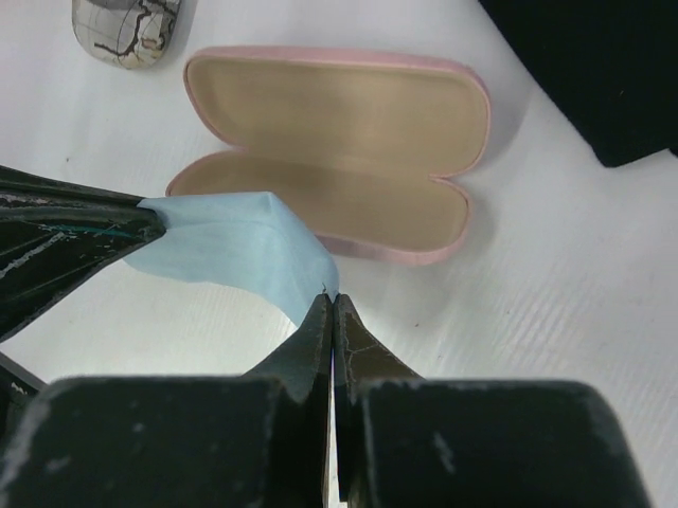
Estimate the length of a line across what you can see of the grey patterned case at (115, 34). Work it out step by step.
Real size ≈ 5.9 cm
Edge pixels: (74, 34), (172, 34)
Size in pixels = 172 - 74 = 98 px
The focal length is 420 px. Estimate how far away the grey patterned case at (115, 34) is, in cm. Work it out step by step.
Depth = focal length · real size / size in pixels = 420 · 5.9 / 98 = 25.3 cm
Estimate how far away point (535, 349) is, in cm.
20.6
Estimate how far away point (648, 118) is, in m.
0.170
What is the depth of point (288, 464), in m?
0.044
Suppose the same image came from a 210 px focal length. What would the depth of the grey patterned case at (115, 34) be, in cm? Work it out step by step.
Depth = focal length · real size / size in pixels = 210 · 5.9 / 98 = 12.6 cm
